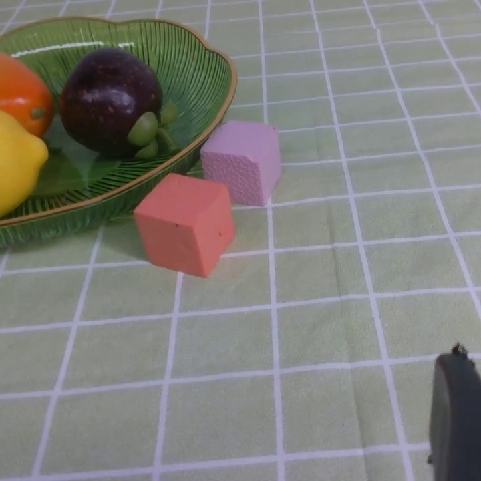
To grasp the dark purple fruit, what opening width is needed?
0.063 m
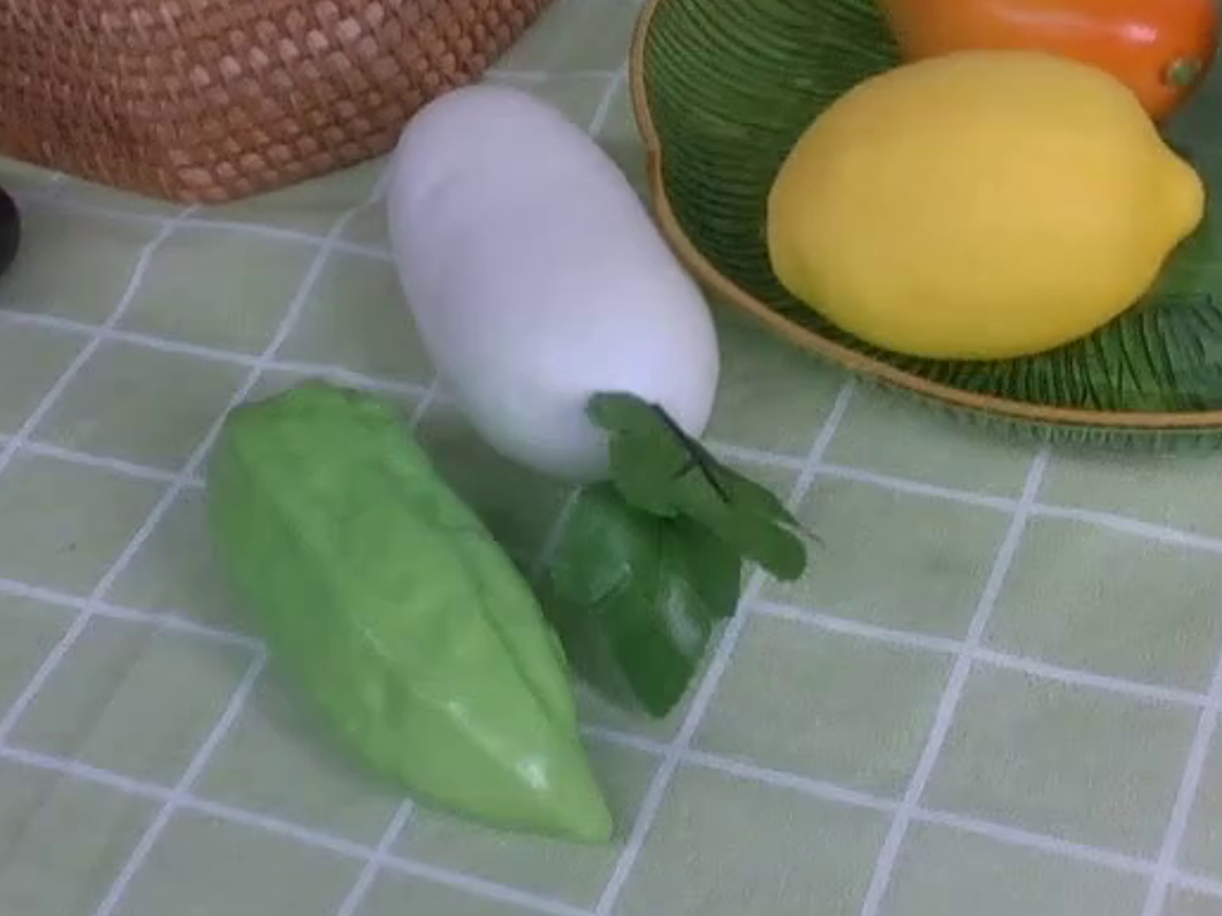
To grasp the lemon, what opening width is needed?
0.090 m
